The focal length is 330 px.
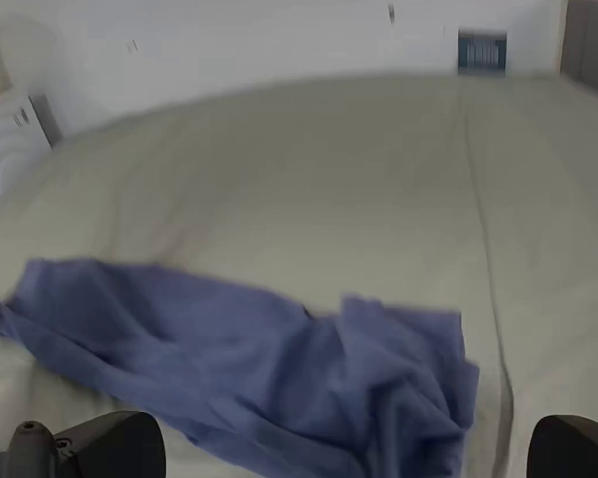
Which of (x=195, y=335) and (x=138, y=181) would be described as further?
(x=138, y=181)

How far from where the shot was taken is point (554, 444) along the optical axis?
54 mm

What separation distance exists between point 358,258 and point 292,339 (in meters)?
0.127

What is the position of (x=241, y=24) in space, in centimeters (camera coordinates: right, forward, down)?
(-22.2, 99.2, -74.6)

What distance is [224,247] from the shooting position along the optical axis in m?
0.389

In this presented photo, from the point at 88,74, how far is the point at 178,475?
1.595 meters

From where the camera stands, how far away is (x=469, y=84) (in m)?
0.729

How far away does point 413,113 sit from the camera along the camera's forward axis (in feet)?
1.953

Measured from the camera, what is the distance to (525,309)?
9.66 inches

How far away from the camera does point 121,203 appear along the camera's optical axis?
543mm

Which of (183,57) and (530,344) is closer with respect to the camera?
(530,344)

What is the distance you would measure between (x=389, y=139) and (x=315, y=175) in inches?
6.05

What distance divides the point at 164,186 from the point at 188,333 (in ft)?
1.102

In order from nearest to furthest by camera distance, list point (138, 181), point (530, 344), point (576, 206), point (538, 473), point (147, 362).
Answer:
point (538, 473), point (530, 344), point (147, 362), point (576, 206), point (138, 181)

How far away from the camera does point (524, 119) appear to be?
19.99 inches

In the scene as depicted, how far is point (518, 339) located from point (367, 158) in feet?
1.108

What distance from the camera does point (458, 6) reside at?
81.1 cm

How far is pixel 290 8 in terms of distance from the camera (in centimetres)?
93.4

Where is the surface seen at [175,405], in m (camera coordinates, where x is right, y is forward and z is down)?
(-0.104, 0.232, 0.130)

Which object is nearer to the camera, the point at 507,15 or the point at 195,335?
the point at 195,335

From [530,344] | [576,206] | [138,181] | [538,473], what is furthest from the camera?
[138,181]

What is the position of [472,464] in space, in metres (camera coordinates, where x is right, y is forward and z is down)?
(0.114, 0.167, 0.155)

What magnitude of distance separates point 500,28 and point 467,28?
0.118 metres
